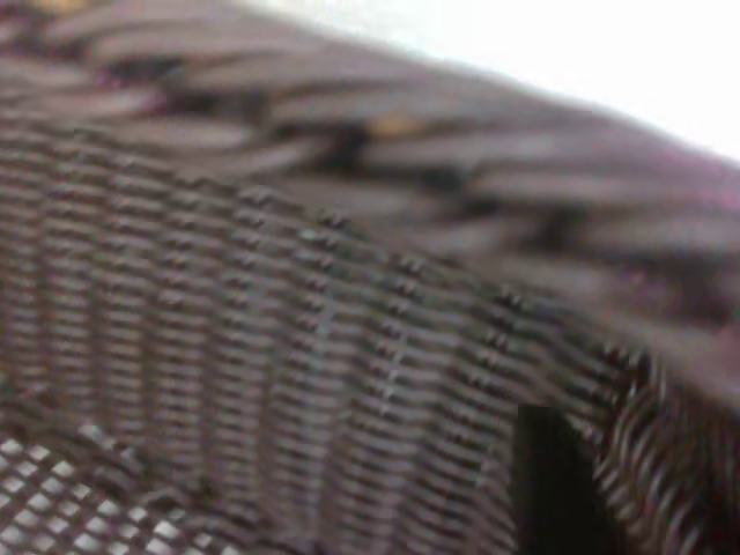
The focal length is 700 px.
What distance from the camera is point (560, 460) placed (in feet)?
0.34

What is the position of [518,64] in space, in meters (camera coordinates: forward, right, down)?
(0.160, 0.035, -0.050)

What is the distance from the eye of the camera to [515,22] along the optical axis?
0.516 feet

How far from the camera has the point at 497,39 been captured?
0.16m

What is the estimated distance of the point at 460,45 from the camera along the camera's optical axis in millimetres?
163

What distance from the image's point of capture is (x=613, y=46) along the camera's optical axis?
0.15 meters

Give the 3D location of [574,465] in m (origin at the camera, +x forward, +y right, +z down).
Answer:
(0.103, 0.031, 0.027)

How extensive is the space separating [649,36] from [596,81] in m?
0.01

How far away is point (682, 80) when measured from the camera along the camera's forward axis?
0.15 m

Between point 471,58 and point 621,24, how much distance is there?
3.3 cm

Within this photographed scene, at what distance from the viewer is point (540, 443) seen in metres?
0.11

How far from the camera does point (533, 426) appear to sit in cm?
11.6

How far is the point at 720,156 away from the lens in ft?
0.49

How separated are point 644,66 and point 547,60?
2.0 cm

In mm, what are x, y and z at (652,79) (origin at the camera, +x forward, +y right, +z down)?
(150, 61, -43)
